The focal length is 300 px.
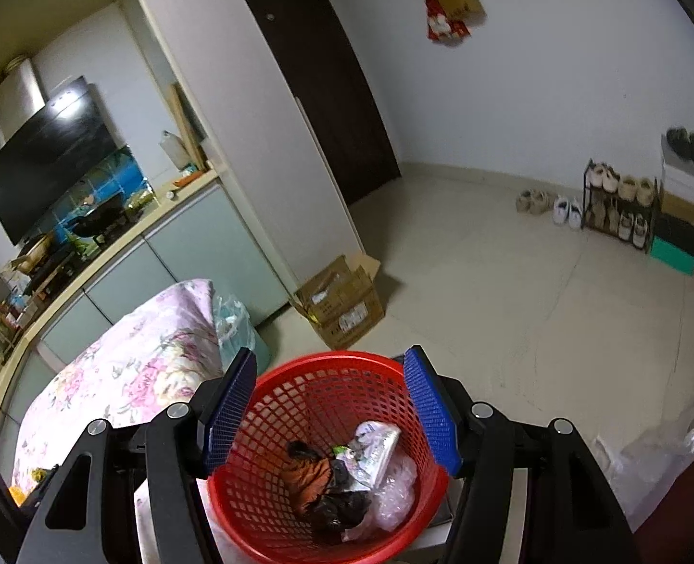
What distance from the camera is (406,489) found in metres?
0.253

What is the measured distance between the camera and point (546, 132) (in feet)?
3.779

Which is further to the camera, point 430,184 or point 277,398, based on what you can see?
point 430,184

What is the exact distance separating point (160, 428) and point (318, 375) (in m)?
0.229

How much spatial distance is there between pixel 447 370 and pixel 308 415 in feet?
2.426

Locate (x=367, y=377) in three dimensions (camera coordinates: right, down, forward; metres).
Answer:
(0.020, 0.090, 0.270)

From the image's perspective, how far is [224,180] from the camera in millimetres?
986

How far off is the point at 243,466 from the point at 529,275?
1.214m

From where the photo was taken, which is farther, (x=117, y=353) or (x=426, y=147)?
(x=426, y=147)

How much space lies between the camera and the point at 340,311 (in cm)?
106.2

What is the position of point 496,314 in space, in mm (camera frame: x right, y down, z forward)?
(558, 119, 1000)

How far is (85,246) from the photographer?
116.4 cm

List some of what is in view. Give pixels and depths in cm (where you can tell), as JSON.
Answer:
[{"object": "shoe rack", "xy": [620, 206]}, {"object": "plastic bag", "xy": [661, 446]}, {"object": "red mesh basket", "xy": [314, 374]}, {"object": "printed wipes packet", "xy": [374, 446], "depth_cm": 26.6}, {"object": "cardboard box", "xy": [341, 302], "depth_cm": 105.5}]

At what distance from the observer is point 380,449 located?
0.262 m

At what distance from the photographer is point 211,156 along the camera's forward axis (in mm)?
926

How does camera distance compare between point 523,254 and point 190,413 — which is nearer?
point 190,413

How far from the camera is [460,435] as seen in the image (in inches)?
2.72

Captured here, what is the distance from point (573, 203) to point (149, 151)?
2225 mm
